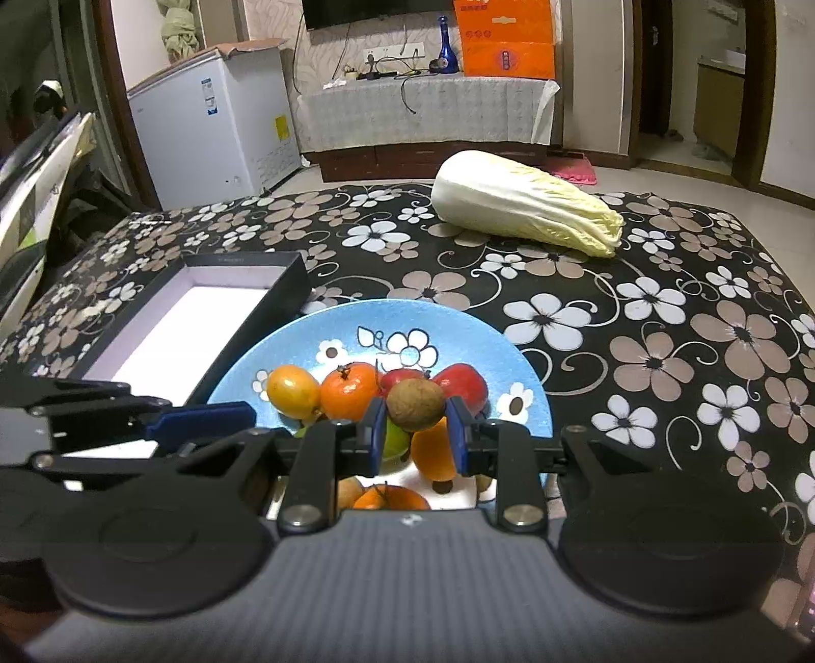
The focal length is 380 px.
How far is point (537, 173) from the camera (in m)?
0.35
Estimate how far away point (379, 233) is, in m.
0.43
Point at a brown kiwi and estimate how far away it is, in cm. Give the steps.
Location: (414, 404)
Opposite edges: (410, 379), (423, 430)
Size in pixels = sqrt((423 - 410)^2 + (430 - 379)^2) = 53 px
Actual size ≈ 2.0 cm
Distance from the camera = focal length * actual size / size in pixels = 380 * 2.0 / 53 = 14.3 cm
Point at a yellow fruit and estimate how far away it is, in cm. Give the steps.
Location: (293, 390)
Opposite edges: (293, 365), (293, 418)
Size in pixels = 418 - 365 = 53 px
Actual size ≈ 3.3 cm
Distance from the camera = focal length * actual size / size in pixels = 380 * 3.3 / 53 = 23.7 cm
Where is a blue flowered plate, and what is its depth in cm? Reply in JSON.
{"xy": [391, 334], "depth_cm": 27.2}
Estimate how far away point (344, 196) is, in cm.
53.9
